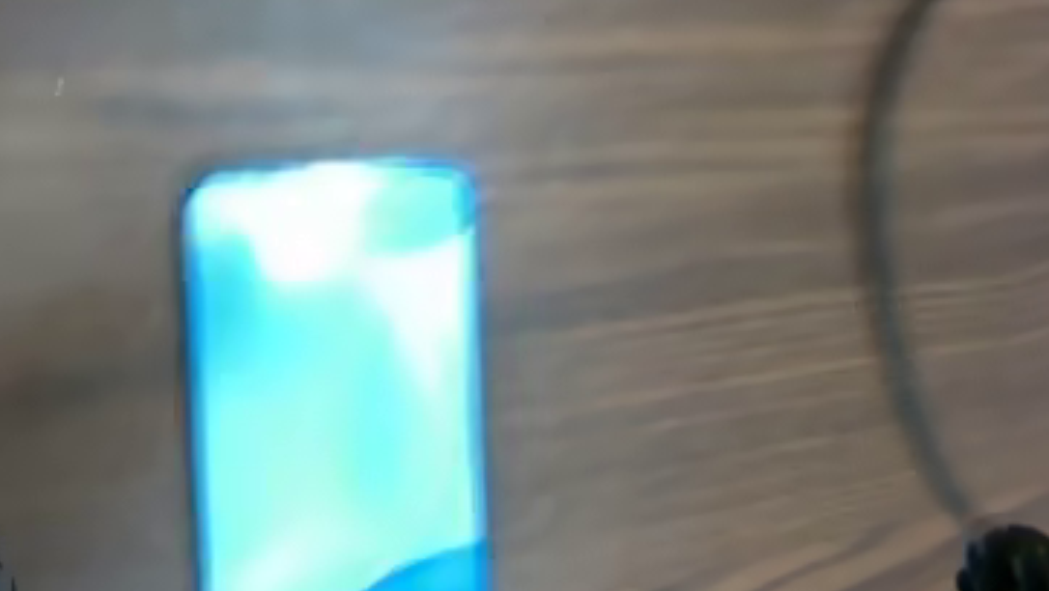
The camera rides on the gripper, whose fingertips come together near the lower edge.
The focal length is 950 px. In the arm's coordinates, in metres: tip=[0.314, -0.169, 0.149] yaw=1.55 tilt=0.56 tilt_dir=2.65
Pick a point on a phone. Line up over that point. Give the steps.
Phone: pixel (340, 453)
Spot straight below the gripper: (289, 398)
Gap right in the picture ~ 0.012 m
Gap up in the picture ~ -0.015 m
Picture right, in the arm's axes = (cos(yaw), sin(yaw)) = (cos(1.55), sin(1.55)) = (0.021, 1.000)
Picture up, in the arm's axes = (-sin(yaw), cos(yaw)) = (-1.000, 0.021)
Move = gap right * picture right + gap up * picture up = 0.012 * (0.021, 1.000) + (-0.015) * (-1.000, 0.021) = (0.015, 0.012) m
Target = tip + move = (0.314, -0.169) + (0.015, 0.012) = (0.329, -0.157) m
Distance to move = sqrt(0.015**2 + 0.012**2) = 0.019 m
Lined up before moving (within 0.02 m)? 0.019 < 0.02, so yes
